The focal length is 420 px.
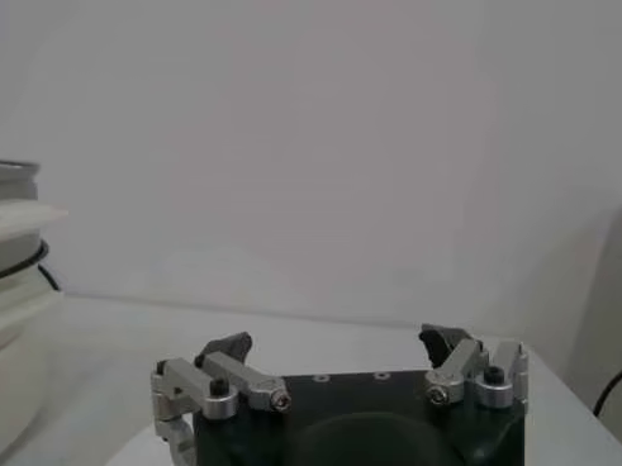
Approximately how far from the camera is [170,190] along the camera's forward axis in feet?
2.011

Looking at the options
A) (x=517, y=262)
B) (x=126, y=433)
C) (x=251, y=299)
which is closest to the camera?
(x=126, y=433)

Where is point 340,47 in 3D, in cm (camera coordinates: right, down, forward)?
(3.7, -23.9, 54.0)

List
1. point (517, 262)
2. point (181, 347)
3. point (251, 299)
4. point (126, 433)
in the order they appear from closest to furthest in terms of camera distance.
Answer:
point (126, 433), point (181, 347), point (517, 262), point (251, 299)

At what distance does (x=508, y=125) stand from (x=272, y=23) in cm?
33.3

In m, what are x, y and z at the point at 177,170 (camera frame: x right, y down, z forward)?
(-0.192, -0.090, 0.605)

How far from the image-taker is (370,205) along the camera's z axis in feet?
1.911

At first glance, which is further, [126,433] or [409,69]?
[409,69]

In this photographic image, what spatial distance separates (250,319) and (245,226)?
14.0cm

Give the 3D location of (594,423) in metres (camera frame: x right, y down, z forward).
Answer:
(0.281, 0.189, 0.402)

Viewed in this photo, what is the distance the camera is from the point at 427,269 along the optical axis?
1.945 feet

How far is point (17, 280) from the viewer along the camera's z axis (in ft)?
0.988

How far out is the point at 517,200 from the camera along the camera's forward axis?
556 mm

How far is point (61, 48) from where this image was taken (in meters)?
0.590

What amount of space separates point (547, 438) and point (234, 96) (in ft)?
1.745

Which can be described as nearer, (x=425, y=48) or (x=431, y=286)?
(x=425, y=48)

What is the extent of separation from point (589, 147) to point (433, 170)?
197 millimetres

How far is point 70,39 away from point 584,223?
2.455 ft

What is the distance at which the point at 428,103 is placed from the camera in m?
0.542

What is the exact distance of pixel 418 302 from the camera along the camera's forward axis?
23.84 inches

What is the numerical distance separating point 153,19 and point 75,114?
17.9cm

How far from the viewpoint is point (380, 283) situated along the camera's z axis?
1.989 ft
